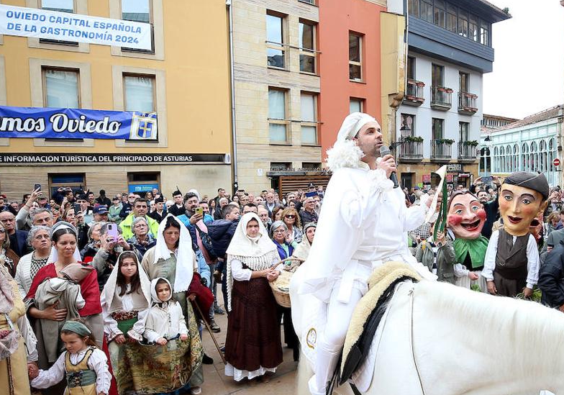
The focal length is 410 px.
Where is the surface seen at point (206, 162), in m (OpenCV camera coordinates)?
(-2.86, -1.37, 16.45)

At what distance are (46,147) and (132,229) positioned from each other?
9726 mm

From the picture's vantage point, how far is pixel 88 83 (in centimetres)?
1493

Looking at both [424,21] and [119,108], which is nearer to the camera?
[119,108]

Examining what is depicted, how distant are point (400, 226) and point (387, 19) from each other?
20.0 metres

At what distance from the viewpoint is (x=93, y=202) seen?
12247mm

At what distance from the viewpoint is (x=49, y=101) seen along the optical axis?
577 inches

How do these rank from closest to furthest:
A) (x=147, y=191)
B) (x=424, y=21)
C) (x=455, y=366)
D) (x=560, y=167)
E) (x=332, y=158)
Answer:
(x=455, y=366) → (x=332, y=158) → (x=147, y=191) → (x=424, y=21) → (x=560, y=167)

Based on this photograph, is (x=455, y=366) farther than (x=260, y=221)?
No

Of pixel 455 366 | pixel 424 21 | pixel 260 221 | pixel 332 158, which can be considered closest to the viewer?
pixel 455 366

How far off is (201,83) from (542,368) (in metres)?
16.1

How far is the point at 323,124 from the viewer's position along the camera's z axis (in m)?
18.9

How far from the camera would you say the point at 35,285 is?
154 inches

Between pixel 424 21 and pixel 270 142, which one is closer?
pixel 270 142

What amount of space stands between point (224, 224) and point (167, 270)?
8.34 ft

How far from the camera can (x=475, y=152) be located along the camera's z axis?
2548 cm

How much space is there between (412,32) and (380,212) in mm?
21435

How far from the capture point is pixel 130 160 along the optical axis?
607 inches

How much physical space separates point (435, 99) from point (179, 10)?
14.7m

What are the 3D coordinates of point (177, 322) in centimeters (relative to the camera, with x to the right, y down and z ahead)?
(-108, 133, 447)

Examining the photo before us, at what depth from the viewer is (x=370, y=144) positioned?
98.9 inches

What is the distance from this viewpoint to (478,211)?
4970 mm

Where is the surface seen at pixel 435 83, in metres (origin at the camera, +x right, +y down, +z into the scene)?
(9.14, -6.79, 23.29)
